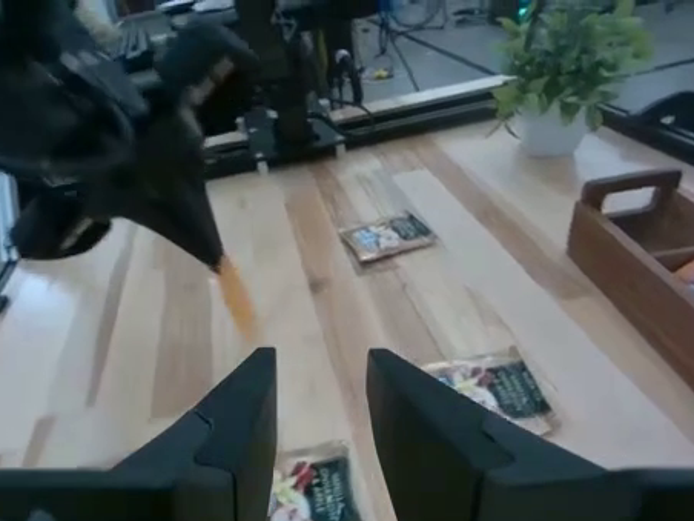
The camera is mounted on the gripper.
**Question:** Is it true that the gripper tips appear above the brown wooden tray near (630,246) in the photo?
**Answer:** no

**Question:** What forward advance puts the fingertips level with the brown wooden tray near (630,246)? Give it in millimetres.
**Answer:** roughly 225 mm

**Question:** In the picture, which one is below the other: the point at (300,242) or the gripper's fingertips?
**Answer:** the gripper's fingertips

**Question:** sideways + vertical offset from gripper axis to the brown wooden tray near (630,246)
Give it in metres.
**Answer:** right by 0.229 m, then down by 0.041 m

